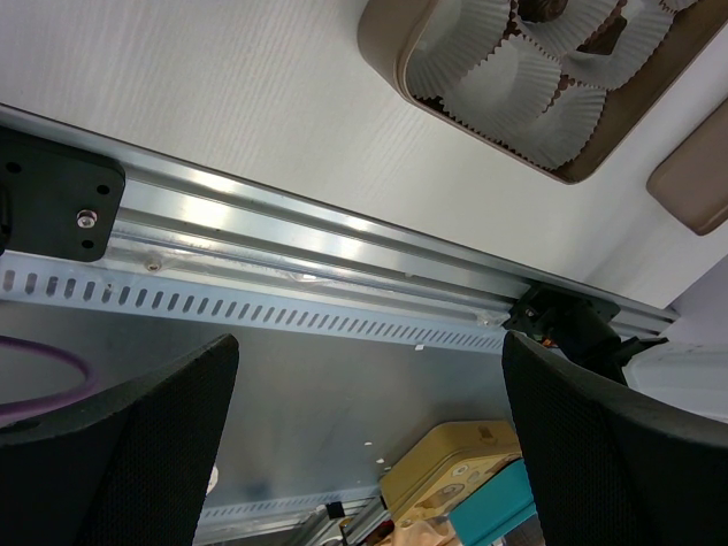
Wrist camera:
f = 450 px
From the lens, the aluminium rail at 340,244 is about 35.3 centimetres away.
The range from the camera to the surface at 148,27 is 21.5 centimetres.
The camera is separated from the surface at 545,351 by 11.3 centimetres.
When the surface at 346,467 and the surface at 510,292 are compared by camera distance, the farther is the surface at 346,467.
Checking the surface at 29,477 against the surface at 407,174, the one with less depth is the surface at 29,477.
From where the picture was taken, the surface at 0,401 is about 33.6 centimetres away.
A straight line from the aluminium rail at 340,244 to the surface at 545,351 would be 25.2 centimetres long.
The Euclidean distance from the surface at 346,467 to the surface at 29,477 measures 63.9 centimetres.
